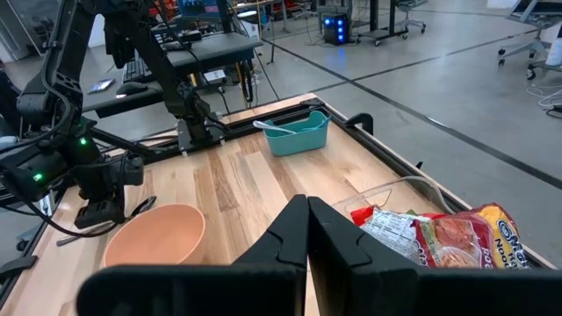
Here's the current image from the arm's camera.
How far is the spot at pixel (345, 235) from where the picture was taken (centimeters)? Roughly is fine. Approximately 7 centimeters.
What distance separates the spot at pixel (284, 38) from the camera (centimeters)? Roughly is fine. Approximately 577 centimeters.
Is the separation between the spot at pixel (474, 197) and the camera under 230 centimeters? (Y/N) Y.
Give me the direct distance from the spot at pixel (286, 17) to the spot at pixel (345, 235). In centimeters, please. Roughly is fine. Approximately 690 centimeters.
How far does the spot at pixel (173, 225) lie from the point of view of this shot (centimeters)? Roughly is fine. Approximately 49 centimeters.
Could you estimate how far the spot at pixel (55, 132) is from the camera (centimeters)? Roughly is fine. Approximately 42 centimeters.
